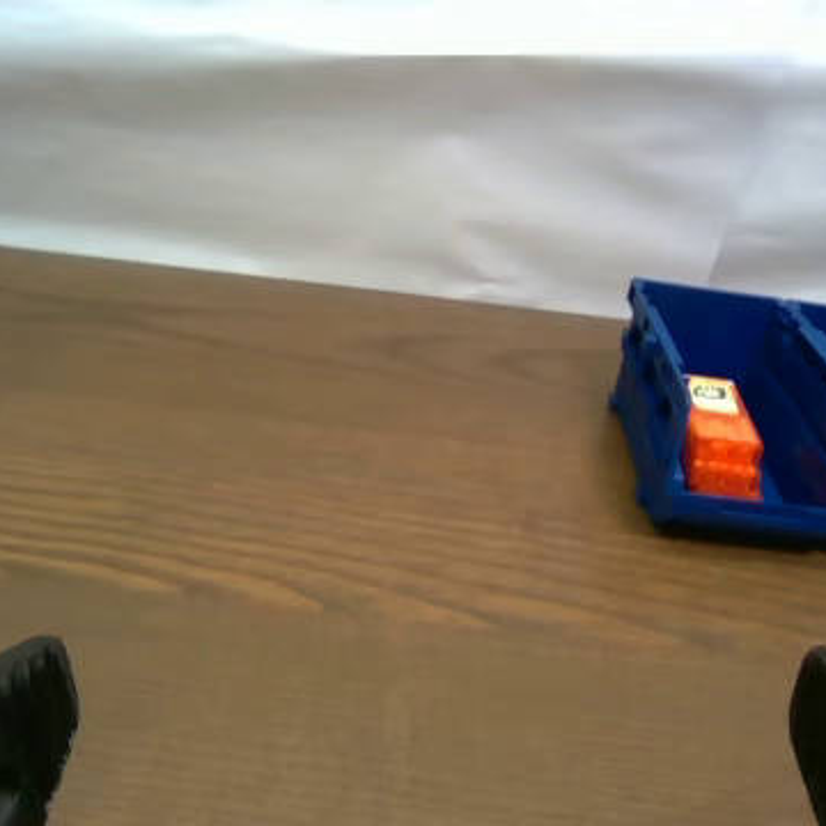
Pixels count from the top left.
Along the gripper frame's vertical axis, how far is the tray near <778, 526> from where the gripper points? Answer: down 0.141 meters
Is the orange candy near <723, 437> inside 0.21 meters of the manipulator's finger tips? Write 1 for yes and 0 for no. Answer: 0
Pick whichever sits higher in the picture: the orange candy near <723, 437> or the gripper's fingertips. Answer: the orange candy near <723, 437>
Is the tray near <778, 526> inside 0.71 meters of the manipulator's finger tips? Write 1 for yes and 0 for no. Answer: 1
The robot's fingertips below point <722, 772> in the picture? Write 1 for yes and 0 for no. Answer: 0
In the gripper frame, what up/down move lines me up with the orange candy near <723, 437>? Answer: down 0.113 meters
